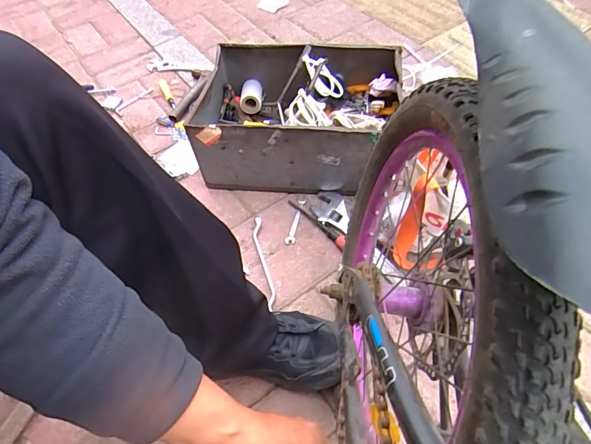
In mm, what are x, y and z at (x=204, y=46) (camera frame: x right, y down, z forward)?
(-266, -513, 1127)

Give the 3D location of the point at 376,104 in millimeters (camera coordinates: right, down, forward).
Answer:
(169, -246, 806)

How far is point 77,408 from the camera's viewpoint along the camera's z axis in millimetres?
277

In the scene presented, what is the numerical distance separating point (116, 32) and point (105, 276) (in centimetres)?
119.5

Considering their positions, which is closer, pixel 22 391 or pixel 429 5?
pixel 22 391

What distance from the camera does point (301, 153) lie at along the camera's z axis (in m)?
0.714

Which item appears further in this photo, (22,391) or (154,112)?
(154,112)

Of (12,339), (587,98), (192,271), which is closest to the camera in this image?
(587,98)

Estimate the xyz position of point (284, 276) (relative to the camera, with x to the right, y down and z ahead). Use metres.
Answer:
(-0.020, 0.099, 0.700)

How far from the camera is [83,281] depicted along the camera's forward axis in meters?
0.278

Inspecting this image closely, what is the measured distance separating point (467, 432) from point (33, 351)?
0.276m

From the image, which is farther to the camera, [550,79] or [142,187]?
[142,187]

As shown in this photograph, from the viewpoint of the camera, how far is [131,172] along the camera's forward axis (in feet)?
1.097

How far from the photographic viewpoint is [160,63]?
108.8 cm

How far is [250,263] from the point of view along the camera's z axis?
725 mm

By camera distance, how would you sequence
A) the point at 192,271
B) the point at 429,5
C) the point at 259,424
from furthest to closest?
the point at 429,5, the point at 192,271, the point at 259,424

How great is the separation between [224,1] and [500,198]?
136.5 centimetres

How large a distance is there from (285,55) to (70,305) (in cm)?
71.2

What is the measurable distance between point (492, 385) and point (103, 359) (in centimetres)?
24.7

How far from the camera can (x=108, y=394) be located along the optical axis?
27.2 cm

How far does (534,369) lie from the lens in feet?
0.633

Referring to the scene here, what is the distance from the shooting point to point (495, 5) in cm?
26.1

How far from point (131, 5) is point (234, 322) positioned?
127.2 cm
